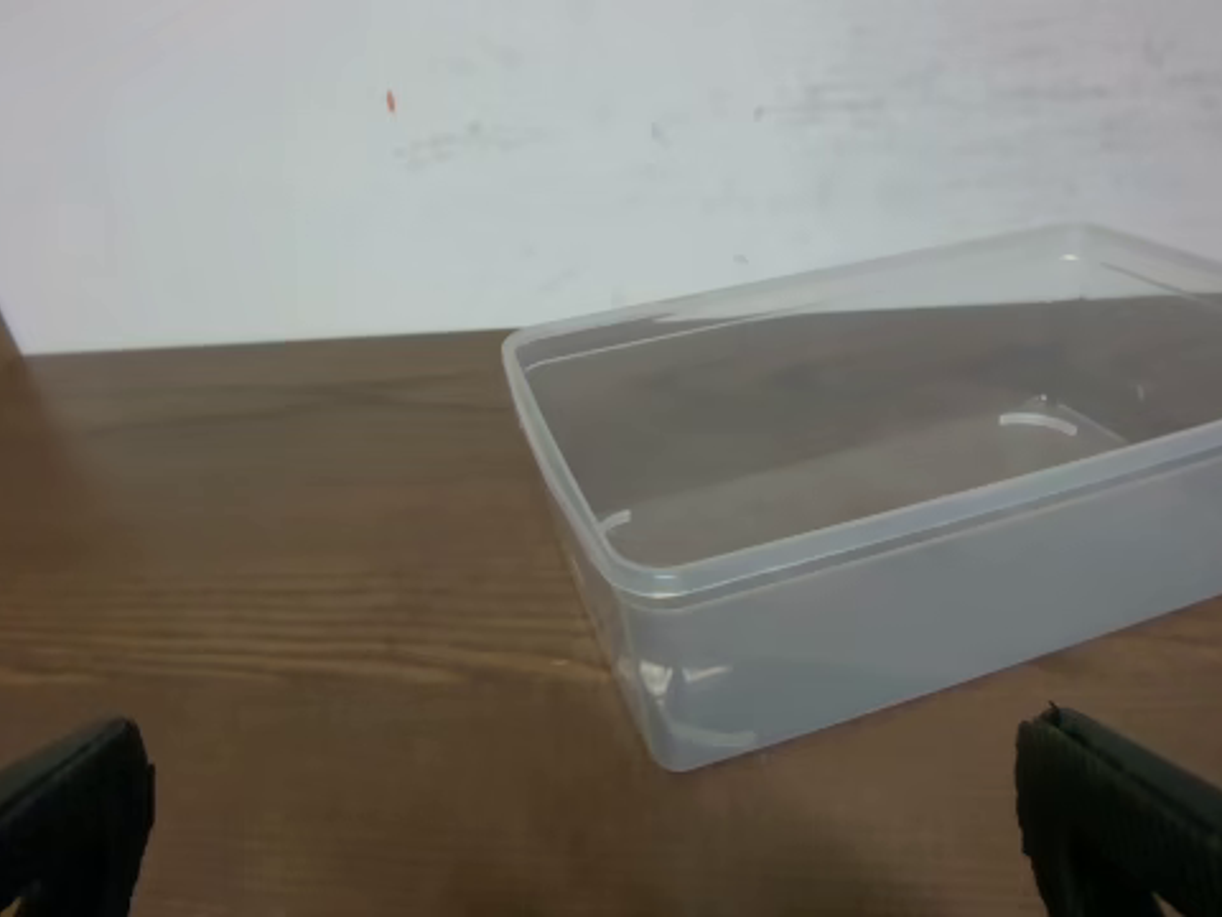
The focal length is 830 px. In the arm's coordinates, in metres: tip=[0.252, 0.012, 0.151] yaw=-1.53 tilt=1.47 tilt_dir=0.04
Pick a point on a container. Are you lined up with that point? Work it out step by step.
Container: at (912, 462)
Where the gripper would land if lowered vertically: below the image
Gap right in the image ≈ 0.143 m
Gap up in the image ≈ 0.301 m
Image right, in the arm's axes = (cos(yaw), sin(yaw)) = (cos(-1.53), sin(-1.53)) = (0.041, -0.999)
Image up, in the arm's axes = (-sin(yaw), cos(yaw)) = (0.999, 0.041)
Move = gap right * image right + gap up * image up = 0.143 * (0.041, -0.999) + 0.301 * (0.999, 0.041) = (0.307, -0.131) m
Goal = tip + move = (0.252, 0.012) + (0.307, -0.131) = (0.559, -0.119) m
Distance to move = sqrt(0.307^2 + (-0.131)^2) = 0.334 m
Lined up (within 0.02 m)? 0.334 >= 0.02, so no
